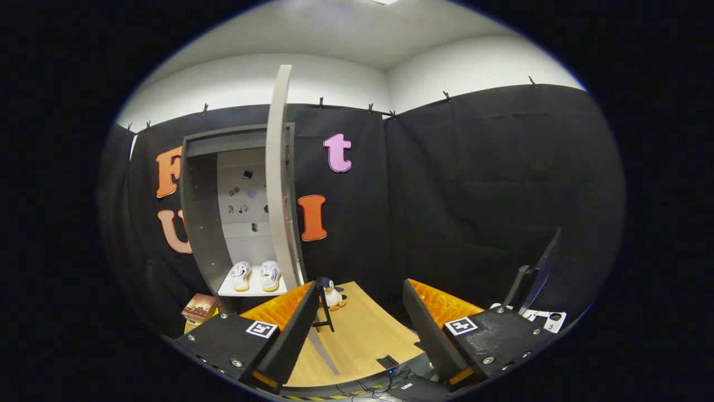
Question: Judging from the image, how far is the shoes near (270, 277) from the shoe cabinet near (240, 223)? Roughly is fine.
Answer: approx 31 centimetres

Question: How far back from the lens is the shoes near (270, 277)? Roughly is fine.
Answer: 54 centimetres or so.

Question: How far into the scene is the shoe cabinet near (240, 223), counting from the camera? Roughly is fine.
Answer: That's 66 centimetres.

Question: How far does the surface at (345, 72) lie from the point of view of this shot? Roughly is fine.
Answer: Around 115 centimetres.

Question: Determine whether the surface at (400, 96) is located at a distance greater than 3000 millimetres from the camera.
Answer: nope

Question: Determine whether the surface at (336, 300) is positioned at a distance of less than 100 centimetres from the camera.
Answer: yep

